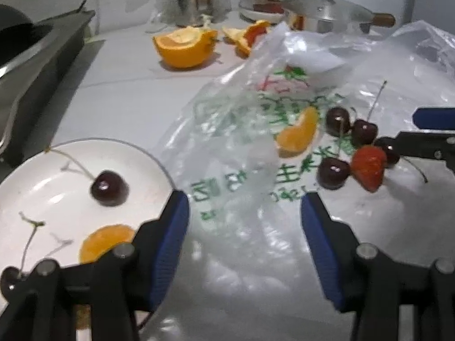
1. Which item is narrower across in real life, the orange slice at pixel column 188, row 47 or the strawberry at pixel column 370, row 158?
strawberry
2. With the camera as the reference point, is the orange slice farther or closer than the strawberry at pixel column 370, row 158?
farther
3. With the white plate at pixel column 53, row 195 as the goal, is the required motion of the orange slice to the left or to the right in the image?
left
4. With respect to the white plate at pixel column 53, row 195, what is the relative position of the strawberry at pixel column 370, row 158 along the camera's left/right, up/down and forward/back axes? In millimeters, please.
right: 269, up: 34, forward: 11
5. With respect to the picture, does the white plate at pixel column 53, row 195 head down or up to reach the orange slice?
up
